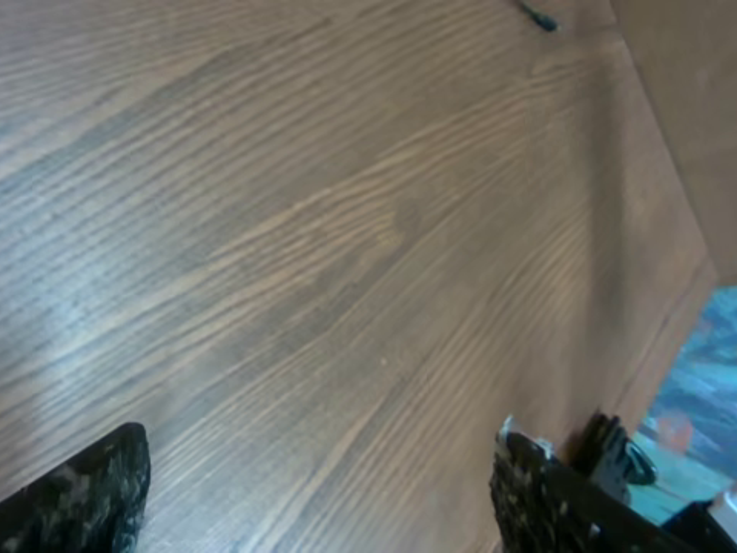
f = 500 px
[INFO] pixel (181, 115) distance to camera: 0.324 m.
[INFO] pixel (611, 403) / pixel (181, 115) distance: 0.542 m.
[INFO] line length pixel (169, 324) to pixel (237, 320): 0.045 m.
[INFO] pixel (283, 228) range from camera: 0.359 m.
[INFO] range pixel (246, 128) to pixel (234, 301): 0.125 m.
